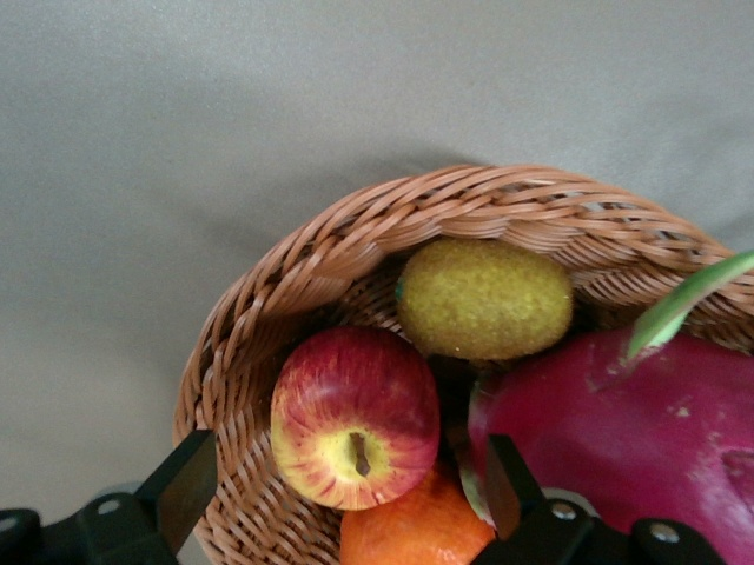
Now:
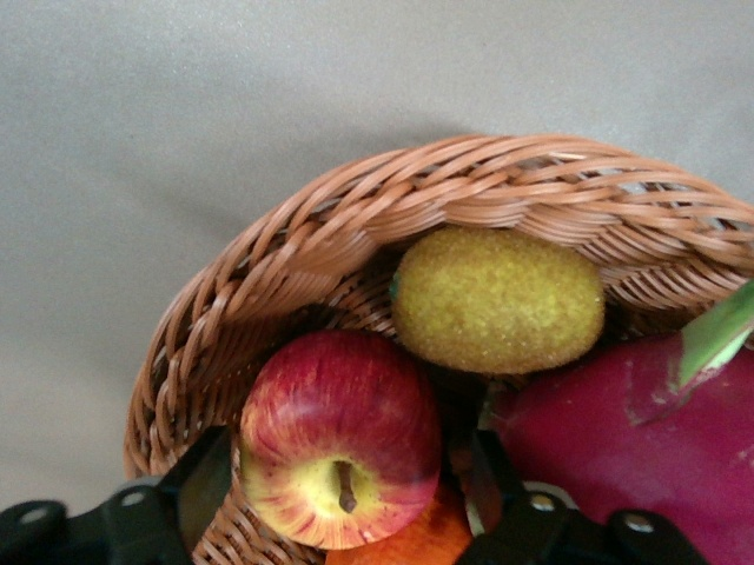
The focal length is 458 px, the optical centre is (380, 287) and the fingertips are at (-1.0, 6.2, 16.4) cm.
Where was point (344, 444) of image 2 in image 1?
[360, 417]
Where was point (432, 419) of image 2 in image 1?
[433, 398]
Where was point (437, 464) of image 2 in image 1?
[436, 436]
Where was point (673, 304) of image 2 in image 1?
[633, 301]
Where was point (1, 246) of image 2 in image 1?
[54, 257]
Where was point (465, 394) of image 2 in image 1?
[459, 381]
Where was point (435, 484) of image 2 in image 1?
[435, 453]
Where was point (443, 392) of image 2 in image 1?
[441, 380]
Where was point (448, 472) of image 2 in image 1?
[445, 446]
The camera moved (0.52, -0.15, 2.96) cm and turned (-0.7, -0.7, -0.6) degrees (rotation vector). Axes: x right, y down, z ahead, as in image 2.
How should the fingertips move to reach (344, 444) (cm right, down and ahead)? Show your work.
Match in image 1: (360, 417)
Lens distortion: small
With the camera's turn undone = (360, 417) rotated by (0.7, 0.7, 0.6) degrees = (364, 411)
Parallax in y = 411 - 444 = -33 px
Pixels from centre = 411 - 287 = 124 px
Depth = (focal length * move down - pixels from centre * move ahead) / parallax = (458 * (-0.15) - 124 * 2.96) / (-33) = (-68.7 - 367.04) / (-33) = -435.74 / (-33) = 13.2 cm
Right of the camera = (x - centre x) * depth / focal length = (344 - 380) * 13.2 / 458 = -1.0 cm
Down from the camera = (y - centre y) * depth / focal length = (444 - 287) * 13.2 / 458 = 4.5 cm
Offset = (right, down, depth) - fingertips = (-1.0, 4.5, 13.2) - (-1.0, 6.2, 16.4) = (0.0, -1.7, -3.2) cm
Between the fingers? no
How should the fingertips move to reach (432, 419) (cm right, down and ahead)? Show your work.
Match in image 1: (433, 398)
Lens distortion: small
With the camera's turn undone = (433, 398) rotated by (0.7, 0.7, 0.6) degrees = (437, 393)
Parallax in y = 393 - 419 = -26 px
Pixels from centre = 393 - 287 = 106 px
Depth = (focal length * move down - pixels from centre * move ahead) / parallax = (458 * (-0.15) - 106 * 2.96) / (-26) = (-68.7 - 313.76) / (-26) = -382.46 / (-26) = 14.7 cm
Right of the camera = (x - centre x) * depth / focal length = (432 - 380) * 14.7 / 458 = 1.7 cm
Down from the camera = (y - centre y) * depth / focal length = (419 - 287) * 14.7 / 458 = 4.2 cm
Offset = (right, down, depth) - fingertips = (1.7, 4.2, 14.7) - (-1.0, 6.2, 16.4) = (2.7, -2.0, -1.7) cm
Between the fingers? no
